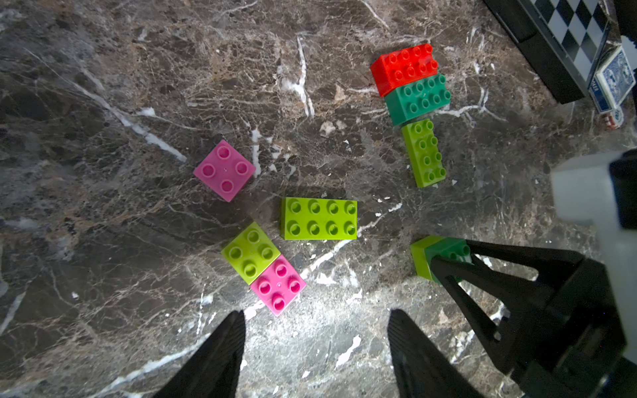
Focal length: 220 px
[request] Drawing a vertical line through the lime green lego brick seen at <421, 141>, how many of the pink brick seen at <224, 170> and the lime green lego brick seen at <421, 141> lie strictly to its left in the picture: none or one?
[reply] one
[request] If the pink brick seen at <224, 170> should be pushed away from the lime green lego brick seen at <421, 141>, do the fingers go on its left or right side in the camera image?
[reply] right
